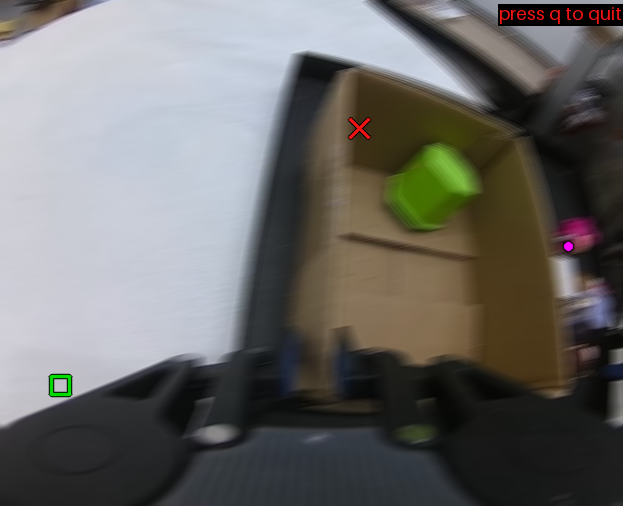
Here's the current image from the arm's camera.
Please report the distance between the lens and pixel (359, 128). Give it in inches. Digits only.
8.9

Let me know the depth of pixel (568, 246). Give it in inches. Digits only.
11.4

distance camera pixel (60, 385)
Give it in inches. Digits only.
6.3

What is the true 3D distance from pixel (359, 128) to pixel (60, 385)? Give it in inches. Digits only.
10.5

